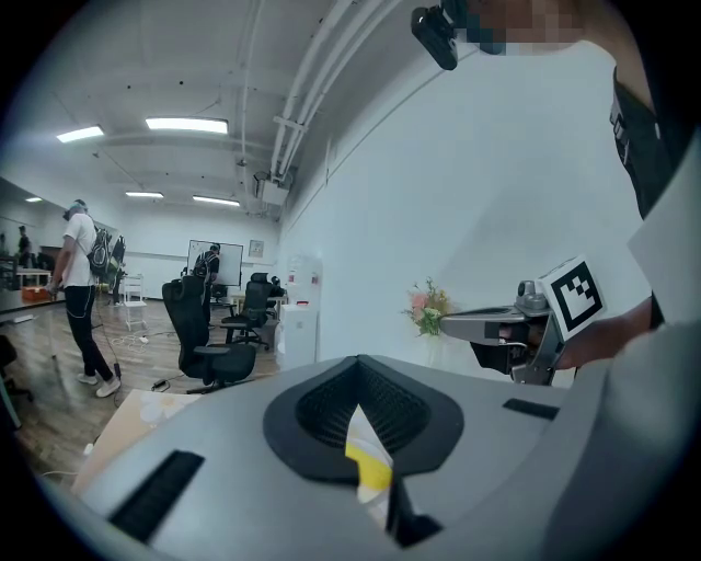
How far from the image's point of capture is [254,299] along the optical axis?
223.0cm

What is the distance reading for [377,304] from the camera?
0.784 metres

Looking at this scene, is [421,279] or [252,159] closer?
[421,279]

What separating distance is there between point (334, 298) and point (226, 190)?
12.285 ft

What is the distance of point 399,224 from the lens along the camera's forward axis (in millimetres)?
687

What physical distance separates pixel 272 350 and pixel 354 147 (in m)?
2.581

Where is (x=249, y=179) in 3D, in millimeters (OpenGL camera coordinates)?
(-2044, 1887, -2699)

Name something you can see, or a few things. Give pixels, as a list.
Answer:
- corn (367, 467)

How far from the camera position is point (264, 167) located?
2504 millimetres

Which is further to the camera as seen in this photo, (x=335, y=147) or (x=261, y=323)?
(x=261, y=323)

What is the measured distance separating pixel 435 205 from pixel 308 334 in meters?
1.330

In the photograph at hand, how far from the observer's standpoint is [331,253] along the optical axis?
125.6cm

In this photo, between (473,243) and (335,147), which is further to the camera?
(335,147)

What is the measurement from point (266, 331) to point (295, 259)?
6.416 feet

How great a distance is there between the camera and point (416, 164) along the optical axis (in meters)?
0.596

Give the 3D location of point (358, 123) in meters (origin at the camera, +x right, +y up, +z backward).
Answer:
(0.047, 1.121, -0.971)

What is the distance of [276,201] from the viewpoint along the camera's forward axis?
118.40 inches

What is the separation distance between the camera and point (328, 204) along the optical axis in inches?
53.57
